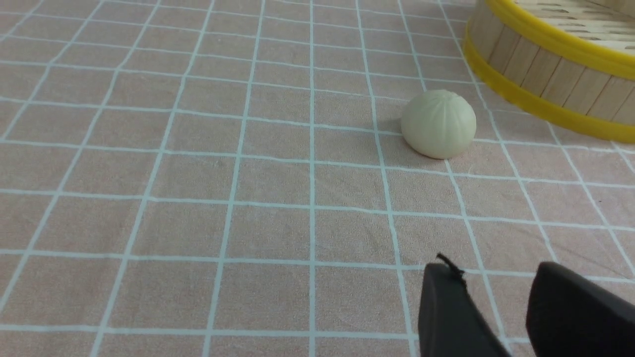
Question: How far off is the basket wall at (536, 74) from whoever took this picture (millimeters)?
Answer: 352 mm, roughly.

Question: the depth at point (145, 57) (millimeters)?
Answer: I'd say 355 mm.

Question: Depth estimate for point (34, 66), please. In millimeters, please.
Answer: Maybe 330 mm.

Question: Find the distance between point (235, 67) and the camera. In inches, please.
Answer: 14.3 in, roughly.

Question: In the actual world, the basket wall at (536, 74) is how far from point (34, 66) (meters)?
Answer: Just about 0.379 m.

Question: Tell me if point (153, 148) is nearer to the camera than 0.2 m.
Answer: Nope

